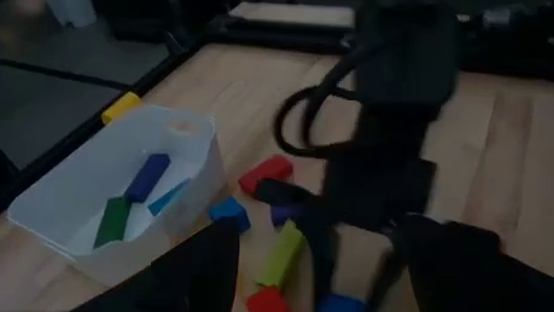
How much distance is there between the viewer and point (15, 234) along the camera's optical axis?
1.563 feet

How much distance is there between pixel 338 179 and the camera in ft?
0.823

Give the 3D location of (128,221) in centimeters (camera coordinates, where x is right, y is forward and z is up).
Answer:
(-17.0, 45.1, -7.6)

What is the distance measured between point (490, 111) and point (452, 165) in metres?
0.119

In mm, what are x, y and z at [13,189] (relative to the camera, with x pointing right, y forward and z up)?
(-347, 521, -44)

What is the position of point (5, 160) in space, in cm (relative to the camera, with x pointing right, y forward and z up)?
(-112.6, 164.3, -1.8)

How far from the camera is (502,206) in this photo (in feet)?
1.272

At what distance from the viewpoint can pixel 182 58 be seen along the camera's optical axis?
739 mm

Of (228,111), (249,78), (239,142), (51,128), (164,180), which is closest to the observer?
(164,180)

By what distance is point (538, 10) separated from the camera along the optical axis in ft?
1.894

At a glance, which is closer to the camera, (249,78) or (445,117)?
(445,117)

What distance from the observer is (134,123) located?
490 millimetres

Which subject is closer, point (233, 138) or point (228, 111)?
point (233, 138)

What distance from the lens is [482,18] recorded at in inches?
25.86

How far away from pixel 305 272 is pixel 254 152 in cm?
19.5

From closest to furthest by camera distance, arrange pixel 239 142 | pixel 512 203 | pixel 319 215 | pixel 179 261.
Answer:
pixel 179 261 → pixel 319 215 → pixel 512 203 → pixel 239 142

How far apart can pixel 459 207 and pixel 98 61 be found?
9.594 ft

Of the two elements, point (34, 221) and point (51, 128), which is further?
point (51, 128)

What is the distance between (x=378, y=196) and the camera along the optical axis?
0.791ft

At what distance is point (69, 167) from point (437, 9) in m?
0.396

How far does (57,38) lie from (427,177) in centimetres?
375.0

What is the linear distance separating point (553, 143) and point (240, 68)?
481 millimetres

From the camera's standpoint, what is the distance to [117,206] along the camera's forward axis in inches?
17.81
